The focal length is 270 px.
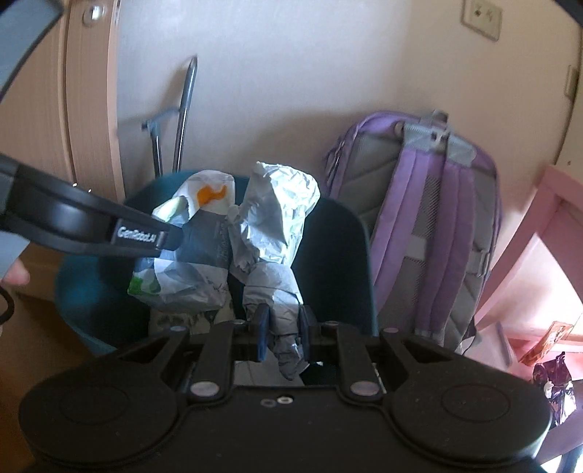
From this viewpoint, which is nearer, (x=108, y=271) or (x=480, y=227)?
(x=108, y=271)

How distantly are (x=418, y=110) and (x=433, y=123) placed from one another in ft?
0.21

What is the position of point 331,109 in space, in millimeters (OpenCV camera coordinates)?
(80, -256, 453)

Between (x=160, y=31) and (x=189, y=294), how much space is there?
568mm

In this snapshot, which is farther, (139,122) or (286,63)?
(139,122)

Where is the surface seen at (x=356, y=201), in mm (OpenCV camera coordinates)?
(108, -73, 415)

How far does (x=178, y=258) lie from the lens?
0.19 metres

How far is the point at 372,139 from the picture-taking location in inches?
15.63

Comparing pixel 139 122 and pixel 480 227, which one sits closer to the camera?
pixel 480 227

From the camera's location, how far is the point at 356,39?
1.187 feet

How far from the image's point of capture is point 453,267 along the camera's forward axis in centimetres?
36.1

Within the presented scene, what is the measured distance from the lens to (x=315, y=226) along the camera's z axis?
0.29 m

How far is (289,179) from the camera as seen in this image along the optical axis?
0.484 feet

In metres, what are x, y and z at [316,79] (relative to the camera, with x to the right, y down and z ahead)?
(0.053, -0.306, 0.423)

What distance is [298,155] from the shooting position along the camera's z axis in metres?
0.52

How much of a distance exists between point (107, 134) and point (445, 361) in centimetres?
62.8

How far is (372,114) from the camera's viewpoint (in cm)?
39.7

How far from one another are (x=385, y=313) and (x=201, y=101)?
536mm

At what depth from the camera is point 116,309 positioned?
0.684 ft

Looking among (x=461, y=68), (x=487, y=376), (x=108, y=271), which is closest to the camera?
(x=487, y=376)

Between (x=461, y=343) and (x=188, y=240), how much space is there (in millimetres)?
486

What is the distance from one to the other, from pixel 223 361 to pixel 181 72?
0.58 metres

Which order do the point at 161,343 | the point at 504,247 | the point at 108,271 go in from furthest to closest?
the point at 504,247
the point at 108,271
the point at 161,343
